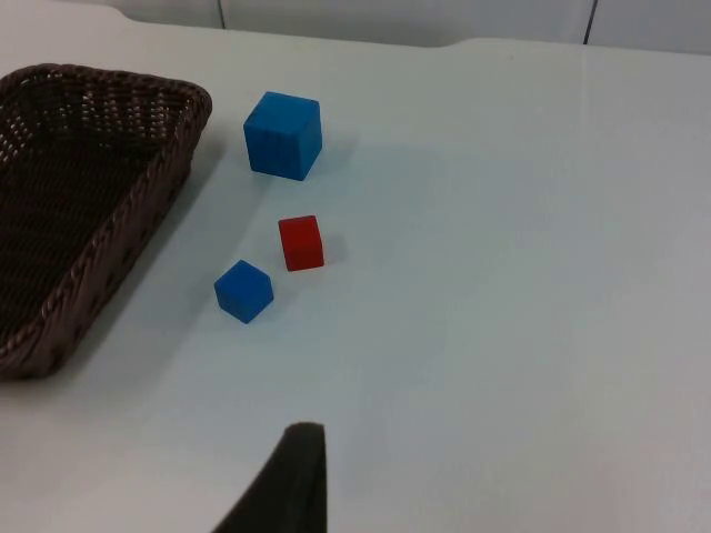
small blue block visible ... true
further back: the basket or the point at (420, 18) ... the point at (420, 18)
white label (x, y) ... white label not found
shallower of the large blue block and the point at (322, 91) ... the large blue block
